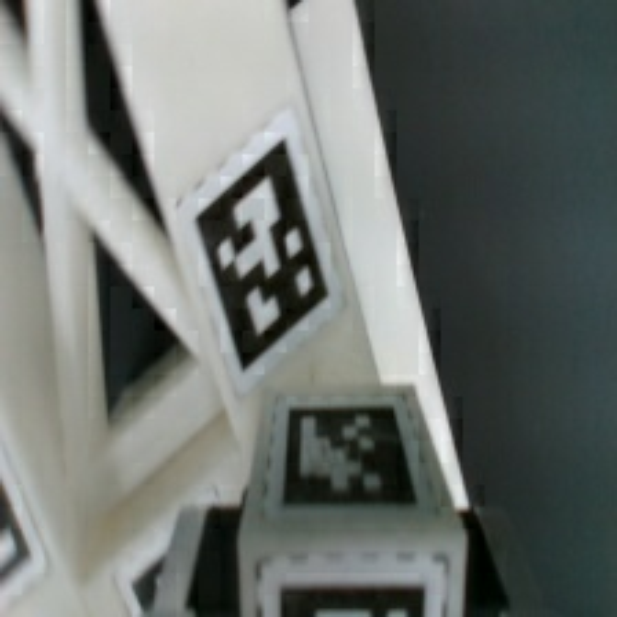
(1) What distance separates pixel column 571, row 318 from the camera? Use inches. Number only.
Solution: 7.7
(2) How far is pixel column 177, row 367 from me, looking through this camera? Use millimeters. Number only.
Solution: 111
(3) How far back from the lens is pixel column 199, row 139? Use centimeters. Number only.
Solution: 9.1
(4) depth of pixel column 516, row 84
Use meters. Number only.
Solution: 0.179
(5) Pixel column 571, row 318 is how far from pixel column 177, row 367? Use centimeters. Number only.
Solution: 17.2
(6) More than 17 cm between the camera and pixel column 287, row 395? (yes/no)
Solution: no
